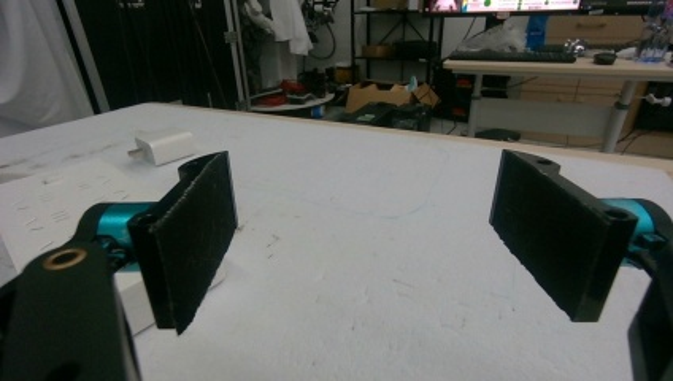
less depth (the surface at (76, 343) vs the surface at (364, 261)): the surface at (76, 343)
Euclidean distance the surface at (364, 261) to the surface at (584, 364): 12.3 centimeters
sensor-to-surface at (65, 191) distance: 26.5 centimeters
